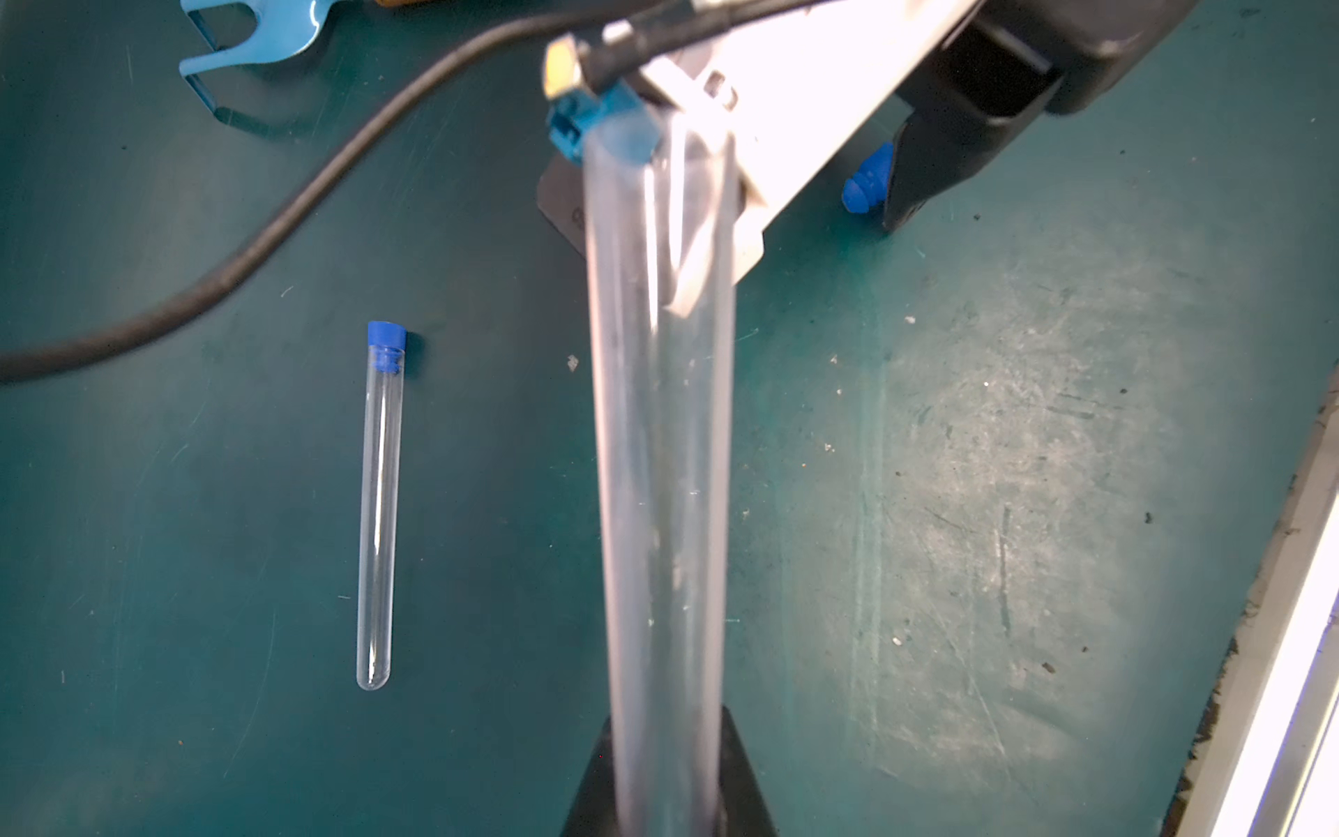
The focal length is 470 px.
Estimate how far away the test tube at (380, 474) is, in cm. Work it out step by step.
Real size ≈ 16.1 cm
Edge pixels: (372, 689), (387, 322)
Apparent size = √((387 − 372)² + (689 − 322)²) = 367 px
Depth = focal length × real size ÷ apparent size = 470 × 16.1 ÷ 367 = 20.6 cm
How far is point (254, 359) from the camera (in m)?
0.242
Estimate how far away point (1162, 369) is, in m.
0.165
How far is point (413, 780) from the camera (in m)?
0.217
